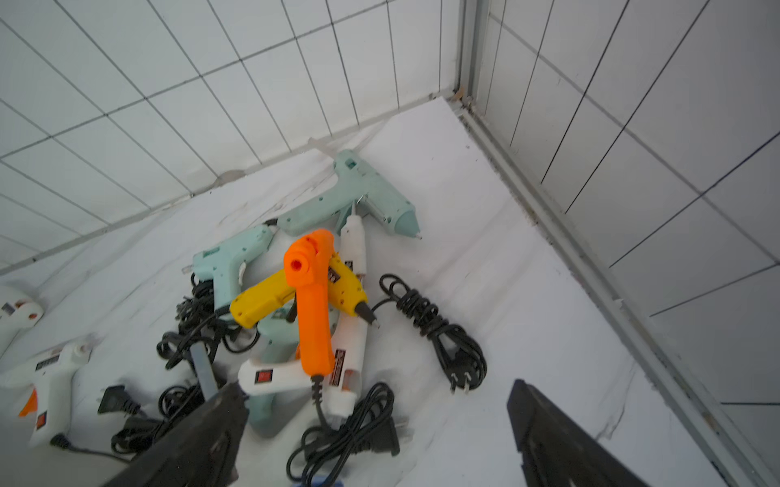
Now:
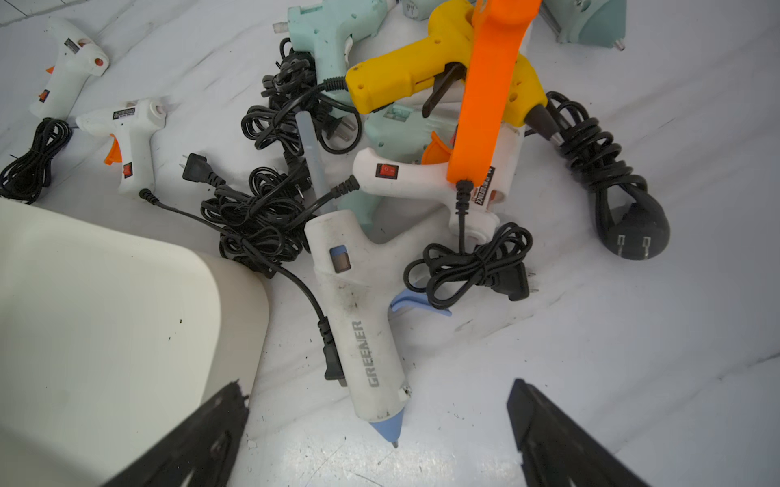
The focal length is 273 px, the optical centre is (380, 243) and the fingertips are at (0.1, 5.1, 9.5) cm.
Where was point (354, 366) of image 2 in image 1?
out of view
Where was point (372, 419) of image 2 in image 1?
out of view
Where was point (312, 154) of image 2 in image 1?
[204, 376]
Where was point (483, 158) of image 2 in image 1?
[321, 359]
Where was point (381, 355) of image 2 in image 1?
out of view
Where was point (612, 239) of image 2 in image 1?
[450, 377]
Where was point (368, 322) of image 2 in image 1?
out of view
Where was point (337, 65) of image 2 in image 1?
[229, 291]
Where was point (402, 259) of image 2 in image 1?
[286, 450]
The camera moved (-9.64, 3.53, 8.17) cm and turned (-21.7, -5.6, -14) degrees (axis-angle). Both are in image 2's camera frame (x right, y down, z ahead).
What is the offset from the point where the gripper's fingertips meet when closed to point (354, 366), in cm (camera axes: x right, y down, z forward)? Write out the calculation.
In image 1: out of view, so can't triangulate
Depth ≈ 18.9 cm
Right of the camera ≈ -1.8 cm
Down from the camera ≈ 8.0 cm
From the fingertips = (right, down, depth) − fingertips = (-1.8, 8.0, 18.9) − (0.1, 5.1, 9.5) = (-1.9, 2.9, 9.4) cm
Between the fingers? no
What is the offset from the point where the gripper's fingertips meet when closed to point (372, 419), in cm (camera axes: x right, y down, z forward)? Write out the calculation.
In image 1: out of view, so can't triangulate
Depth ≈ 18.6 cm
Right of the camera ≈ -0.5 cm
Down from the camera ≈ 11.2 cm
From the fingertips = (right, down, depth) − fingertips = (-0.5, 11.2, 18.6) − (0.1, 5.1, 9.5) = (-0.6, 6.1, 9.1) cm
Between the fingers? no
